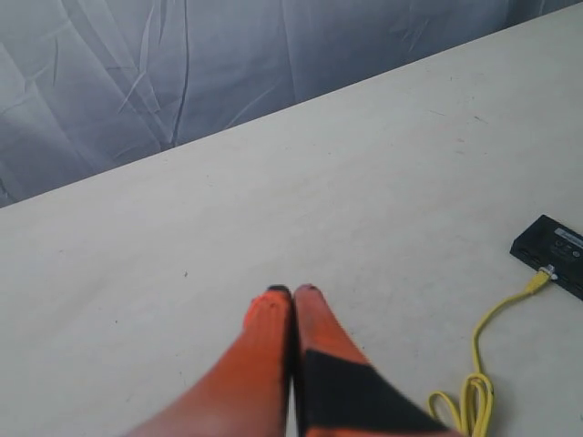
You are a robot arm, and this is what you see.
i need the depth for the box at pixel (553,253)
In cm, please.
45.9 cm
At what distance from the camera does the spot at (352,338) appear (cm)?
43.9 cm
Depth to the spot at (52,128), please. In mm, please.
727 mm
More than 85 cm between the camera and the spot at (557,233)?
no
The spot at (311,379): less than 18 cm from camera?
yes
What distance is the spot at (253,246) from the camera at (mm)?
532 mm
